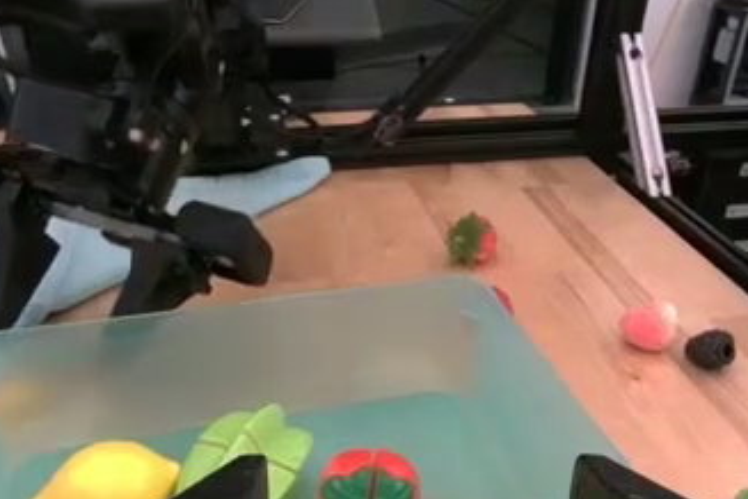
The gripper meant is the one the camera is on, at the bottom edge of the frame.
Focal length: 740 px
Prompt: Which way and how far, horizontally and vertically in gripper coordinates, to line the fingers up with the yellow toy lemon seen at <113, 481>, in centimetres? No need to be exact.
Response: To line the gripper up with the yellow toy lemon seen at <113, 481> in its own frame, it should move 11 centimetres to the left and 9 centimetres down.

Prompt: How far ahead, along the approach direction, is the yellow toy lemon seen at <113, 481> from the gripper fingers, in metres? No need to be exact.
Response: The yellow toy lemon seen at <113, 481> is 0.17 metres ahead.

